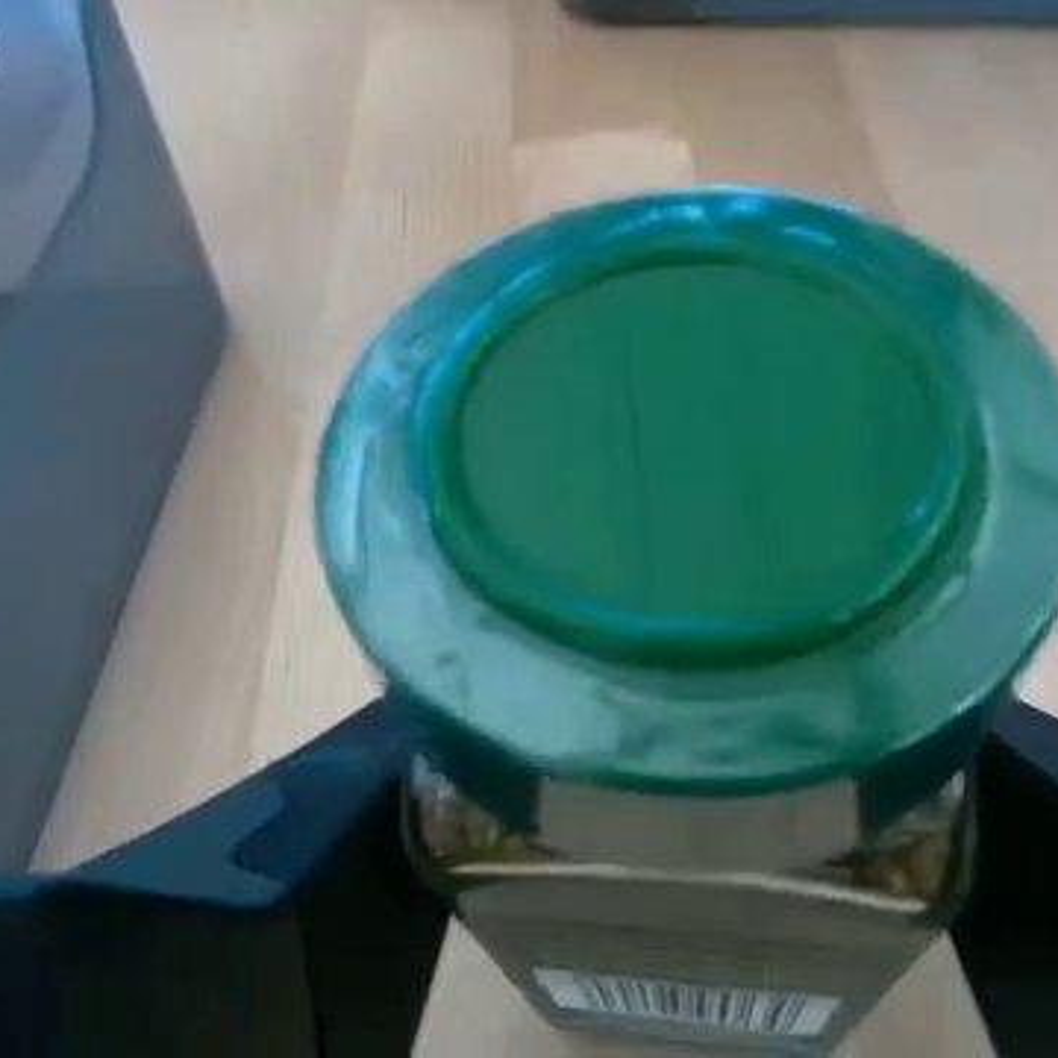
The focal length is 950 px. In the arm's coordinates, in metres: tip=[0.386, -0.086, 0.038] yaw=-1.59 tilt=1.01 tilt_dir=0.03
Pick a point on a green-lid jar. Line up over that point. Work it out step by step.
Green-lid jar: pixel (703, 574)
Where the gripper would land: (693, 705)
Error right in the picture ~ 0.000 m
Error up in the picture ~ -0.021 m (as if seen from straight overhead; perspective puts the point's pixel above the landing spot)
Picture right, in the arm's axes = (cos(yaw), sin(yaw)) = (cos(-1.59), sin(-1.59)) = (-0.019, -1.000)
Picture up, in the arm's axes = (-sin(yaw), cos(yaw)) = (1.000, -0.019)
Move = error right * picture right + error up * picture up = 0.000 * (-0.019, -1.000) + (-0.021) * (1.000, -0.019) = (-0.021, 0.000) m
Goal = tip + move = (0.386, -0.086) + (-0.021, 0.000) = (0.365, -0.086) m
Distance to move = sqrt((-0.021)**2 + 0.000**2) = 0.021 m
Lined up to begin with (within 0.02 m)? 0.021 >= 0.02, so no
